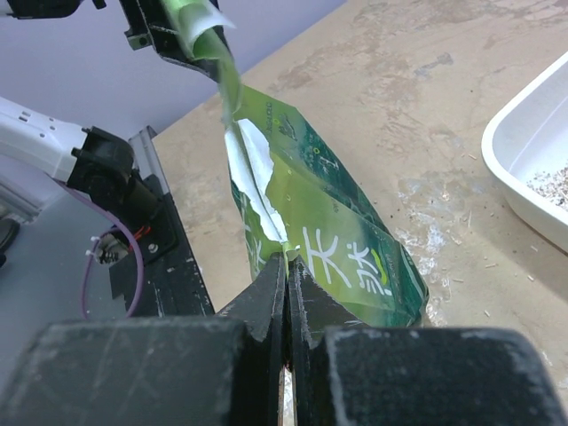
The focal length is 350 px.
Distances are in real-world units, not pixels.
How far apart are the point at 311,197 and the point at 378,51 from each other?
51.1 centimetres

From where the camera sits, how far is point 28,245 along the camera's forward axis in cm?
66.4

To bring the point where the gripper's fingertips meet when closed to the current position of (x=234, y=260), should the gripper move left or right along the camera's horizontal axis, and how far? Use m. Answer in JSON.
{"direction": "left", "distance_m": 0.069}

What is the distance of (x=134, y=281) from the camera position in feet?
1.576

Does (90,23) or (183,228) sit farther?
(90,23)

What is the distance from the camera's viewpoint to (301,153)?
195mm

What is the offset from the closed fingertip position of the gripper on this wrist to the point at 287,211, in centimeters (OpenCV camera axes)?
(0.0, -2.1, 0.2)

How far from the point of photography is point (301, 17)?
0.756m

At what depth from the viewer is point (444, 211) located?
1.182 feet

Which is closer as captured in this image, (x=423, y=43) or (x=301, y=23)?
(x=423, y=43)

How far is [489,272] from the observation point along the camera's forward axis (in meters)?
0.307

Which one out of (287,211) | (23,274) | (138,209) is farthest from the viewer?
(23,274)

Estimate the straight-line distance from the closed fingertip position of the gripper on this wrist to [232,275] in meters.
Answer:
0.290

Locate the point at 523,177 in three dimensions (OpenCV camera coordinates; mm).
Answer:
(228, -40, 340)

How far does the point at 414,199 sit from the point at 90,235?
52.8 centimetres

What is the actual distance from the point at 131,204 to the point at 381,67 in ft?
1.427

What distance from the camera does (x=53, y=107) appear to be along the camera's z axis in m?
0.663

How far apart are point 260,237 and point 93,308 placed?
0.447 m

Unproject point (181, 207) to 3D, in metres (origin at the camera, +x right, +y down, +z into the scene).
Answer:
(-0.173, -0.018, 0.552)

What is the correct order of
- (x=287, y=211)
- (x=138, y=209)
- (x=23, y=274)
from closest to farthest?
(x=287, y=211)
(x=138, y=209)
(x=23, y=274)

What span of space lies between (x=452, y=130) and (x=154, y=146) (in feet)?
1.831

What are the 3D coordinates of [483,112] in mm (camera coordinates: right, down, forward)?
(231, -128, 416)

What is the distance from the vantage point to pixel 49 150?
41.8cm

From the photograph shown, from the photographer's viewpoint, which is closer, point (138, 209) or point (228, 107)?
point (228, 107)

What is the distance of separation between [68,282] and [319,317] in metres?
0.589

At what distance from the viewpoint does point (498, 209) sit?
1.108ft

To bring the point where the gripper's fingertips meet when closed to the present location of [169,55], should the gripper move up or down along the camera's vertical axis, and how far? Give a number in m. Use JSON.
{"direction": "up", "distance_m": 0.144}
